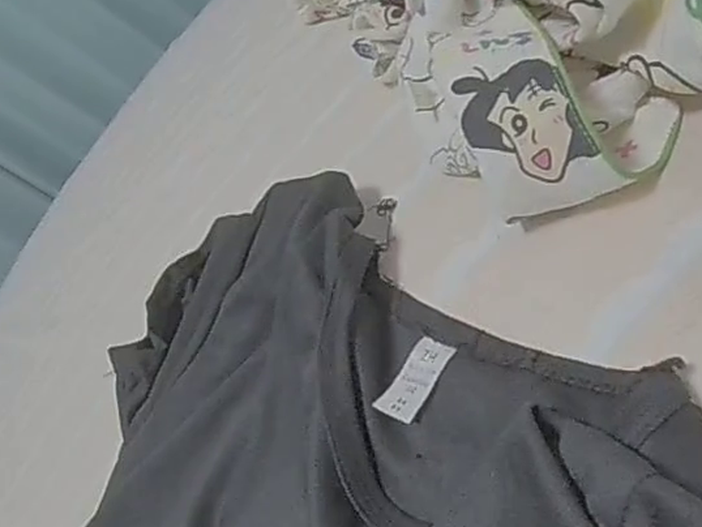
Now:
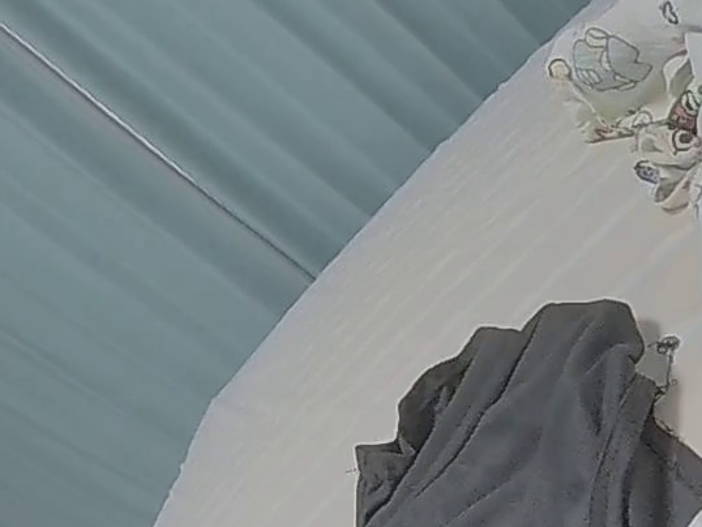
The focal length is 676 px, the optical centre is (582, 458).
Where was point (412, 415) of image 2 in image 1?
[160, 310]
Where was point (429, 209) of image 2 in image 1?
[166, 110]
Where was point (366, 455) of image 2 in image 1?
[119, 357]
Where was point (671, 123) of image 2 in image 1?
[383, 0]
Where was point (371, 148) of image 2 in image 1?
[103, 54]
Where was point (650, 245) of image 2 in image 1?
[372, 119]
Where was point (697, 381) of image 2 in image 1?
[413, 235]
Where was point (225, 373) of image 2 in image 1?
out of view
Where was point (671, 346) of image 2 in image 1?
[389, 207]
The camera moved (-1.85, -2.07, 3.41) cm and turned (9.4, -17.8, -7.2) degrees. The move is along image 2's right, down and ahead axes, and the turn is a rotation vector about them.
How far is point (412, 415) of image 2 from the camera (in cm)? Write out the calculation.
Match in image 1: (160, 310)
Lens distortion: too large to triangulate
Estimated depth ≈ 39.7 cm
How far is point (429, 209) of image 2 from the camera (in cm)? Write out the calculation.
Match in image 1: (166, 110)
Lens distortion: too large to triangulate
Estimated depth ≈ 87.3 cm
